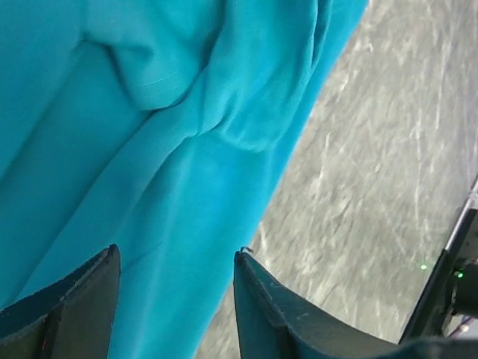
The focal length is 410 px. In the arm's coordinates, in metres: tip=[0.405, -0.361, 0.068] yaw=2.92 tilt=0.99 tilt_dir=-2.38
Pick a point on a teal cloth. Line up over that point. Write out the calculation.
Teal cloth: pixel (62, 108)
Where the gripper would land: (119, 241)
Gap right in the image ≈ -0.024 m
Gap up in the image ≈ 0.056 m
Image right, in the arm's axes = (cos(yaw), sin(yaw)) = (cos(2.92), sin(2.92)) = (-0.976, 0.220)
Image up, in the arm's axes = (-sin(yaw), cos(yaw)) = (-0.220, -0.976)
Move = gap right · image right + gap up · image up = -0.024 · (-0.976, 0.220) + 0.056 · (-0.220, -0.976) = (0.011, -0.060) m
Goal = tip + move = (0.405, -0.361) + (0.011, -0.060) = (0.416, -0.421) m
Distance to move = √(0.011² + (-0.060)²) = 0.061 m
Lined up to begin with (within 0.02 m)? 0.061 ≥ 0.02, so no
